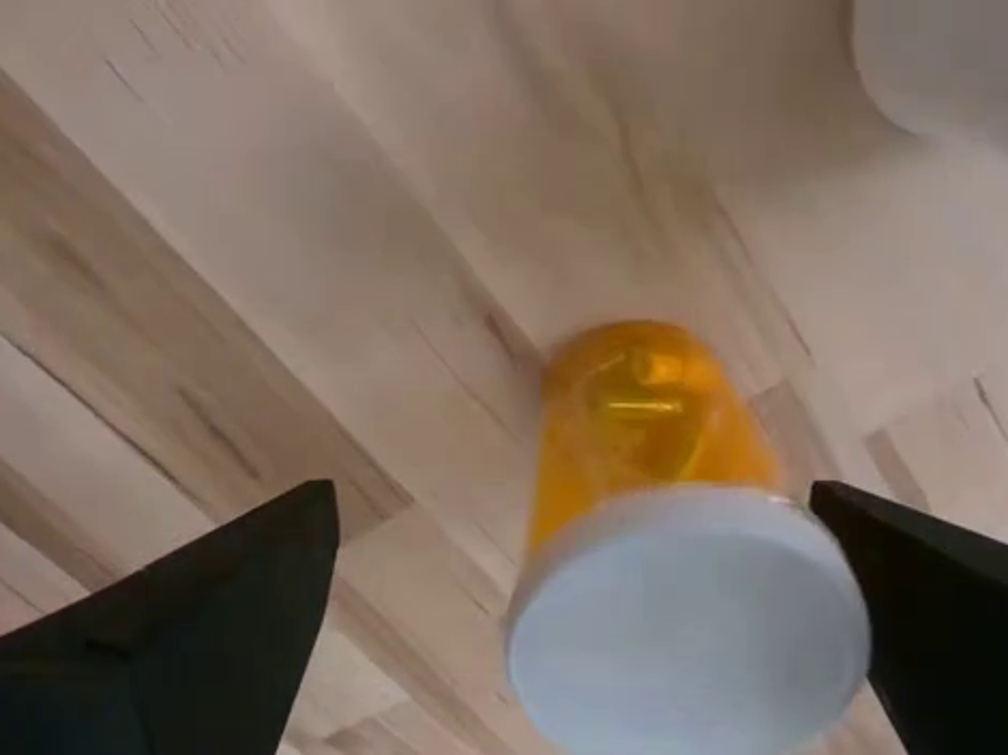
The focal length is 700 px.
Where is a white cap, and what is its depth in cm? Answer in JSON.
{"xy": [689, 618], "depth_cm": 8.3}
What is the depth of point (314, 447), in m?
0.151
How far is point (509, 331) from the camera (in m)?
0.137
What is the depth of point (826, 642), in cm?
8.3
